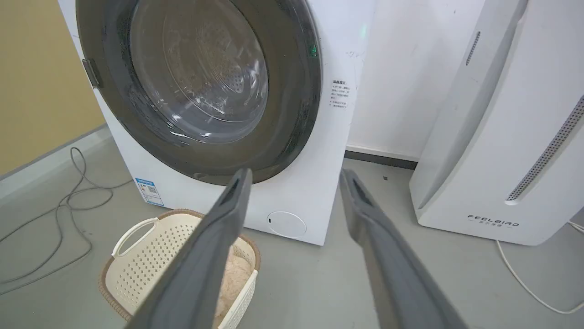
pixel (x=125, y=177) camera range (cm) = 89.8
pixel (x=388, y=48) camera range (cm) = 75.3
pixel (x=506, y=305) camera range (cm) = 54.8
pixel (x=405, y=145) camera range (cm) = 93.7
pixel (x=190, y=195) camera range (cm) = 66.2
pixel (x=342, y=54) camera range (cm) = 34.7
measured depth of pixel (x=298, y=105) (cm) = 37.4
